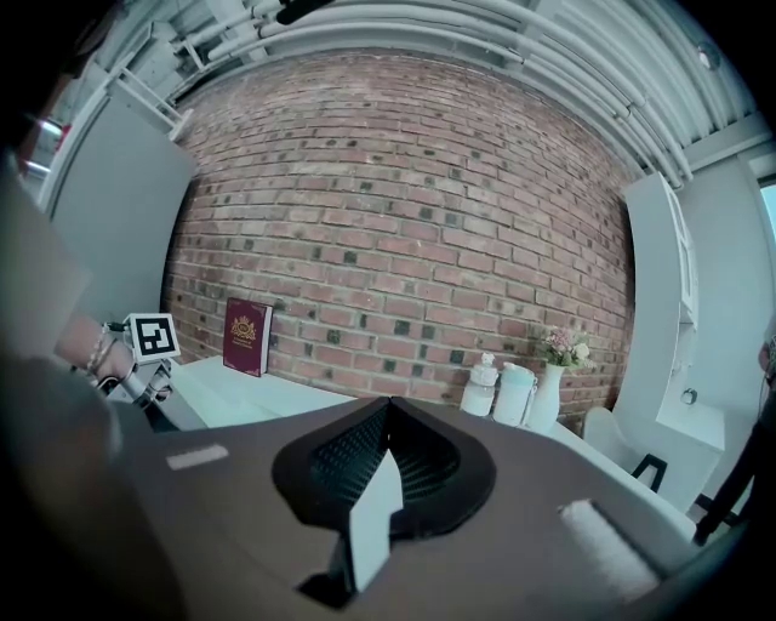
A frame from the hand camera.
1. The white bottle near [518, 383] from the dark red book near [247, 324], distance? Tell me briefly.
I'd say 75.7cm.
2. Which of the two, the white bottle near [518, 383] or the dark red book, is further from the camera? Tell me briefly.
The dark red book.
